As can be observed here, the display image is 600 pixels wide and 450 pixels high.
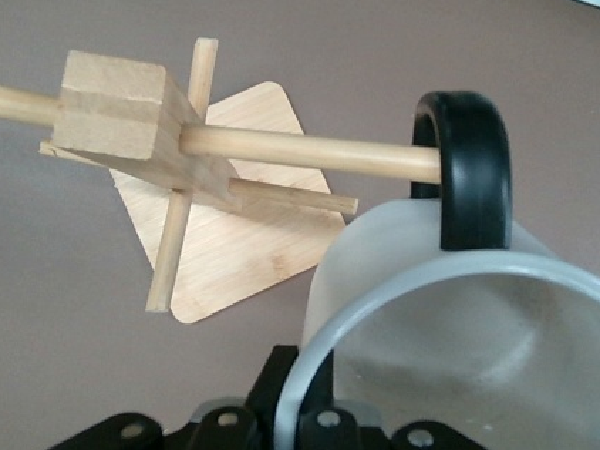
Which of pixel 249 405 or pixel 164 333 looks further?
pixel 164 333

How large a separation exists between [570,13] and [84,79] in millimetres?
495

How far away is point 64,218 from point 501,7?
43.2 cm

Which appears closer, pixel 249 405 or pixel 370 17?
pixel 249 405

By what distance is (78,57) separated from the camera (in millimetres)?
143

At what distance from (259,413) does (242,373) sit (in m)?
0.359

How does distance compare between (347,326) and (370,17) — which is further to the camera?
(370,17)

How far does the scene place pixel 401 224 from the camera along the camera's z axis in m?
0.165

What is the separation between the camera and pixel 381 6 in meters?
0.487

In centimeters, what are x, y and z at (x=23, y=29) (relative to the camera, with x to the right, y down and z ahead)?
(-23.9, -16.9, 47.8)

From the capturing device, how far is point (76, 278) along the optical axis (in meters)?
0.474

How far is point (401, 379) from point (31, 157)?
389 mm

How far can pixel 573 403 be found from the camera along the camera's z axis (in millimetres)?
169

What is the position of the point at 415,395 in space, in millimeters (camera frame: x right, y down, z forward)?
(45, 65, 214)

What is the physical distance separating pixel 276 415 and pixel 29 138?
0.426 m

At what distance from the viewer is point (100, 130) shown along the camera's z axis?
14.2 centimetres

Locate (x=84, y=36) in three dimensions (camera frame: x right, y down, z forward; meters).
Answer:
(-0.187, -0.164, 0.479)

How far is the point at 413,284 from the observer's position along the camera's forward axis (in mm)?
125

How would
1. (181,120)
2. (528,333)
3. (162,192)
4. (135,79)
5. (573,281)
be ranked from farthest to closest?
(162,192), (528,333), (181,120), (135,79), (573,281)

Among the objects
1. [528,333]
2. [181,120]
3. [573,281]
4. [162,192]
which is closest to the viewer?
[573,281]

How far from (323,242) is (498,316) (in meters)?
0.276

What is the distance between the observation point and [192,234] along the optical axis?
1.537ft

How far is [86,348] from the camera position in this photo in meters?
0.473
